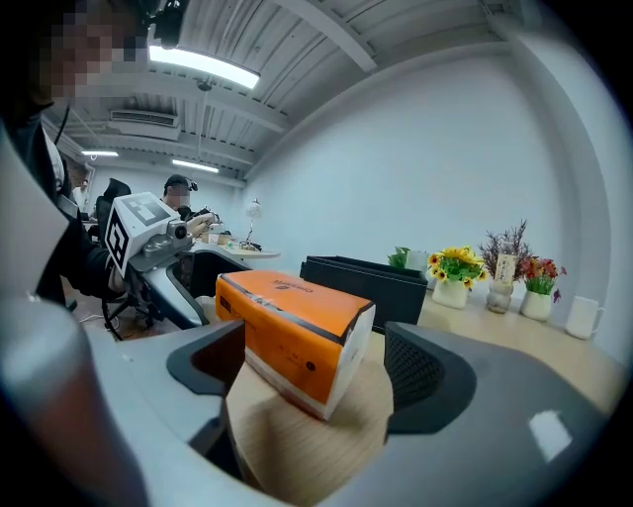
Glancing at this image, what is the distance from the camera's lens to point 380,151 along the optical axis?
105.0 centimetres

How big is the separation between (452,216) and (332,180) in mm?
1132

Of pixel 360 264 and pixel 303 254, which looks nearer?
pixel 360 264

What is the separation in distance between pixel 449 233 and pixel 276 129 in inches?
113.22

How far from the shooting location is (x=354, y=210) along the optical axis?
125.8cm

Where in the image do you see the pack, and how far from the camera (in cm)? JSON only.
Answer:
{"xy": [292, 322], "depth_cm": 8.4}

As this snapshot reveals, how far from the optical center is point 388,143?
3.245ft

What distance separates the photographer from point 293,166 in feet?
6.78

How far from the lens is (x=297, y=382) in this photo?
0.256 feet

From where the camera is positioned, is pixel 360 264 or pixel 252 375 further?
pixel 360 264

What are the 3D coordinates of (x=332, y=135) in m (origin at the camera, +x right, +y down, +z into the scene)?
(0.182, -1.344, 1.461)

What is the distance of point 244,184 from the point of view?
14.353 ft

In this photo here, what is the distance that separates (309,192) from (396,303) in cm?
177.6

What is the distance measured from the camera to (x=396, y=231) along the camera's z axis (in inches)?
38.63

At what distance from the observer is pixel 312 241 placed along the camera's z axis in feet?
5.50

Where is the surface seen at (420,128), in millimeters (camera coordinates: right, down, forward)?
(763, -906, 772)

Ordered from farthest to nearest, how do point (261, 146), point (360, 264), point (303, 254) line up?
point (261, 146)
point (303, 254)
point (360, 264)

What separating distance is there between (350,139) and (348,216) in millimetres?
819
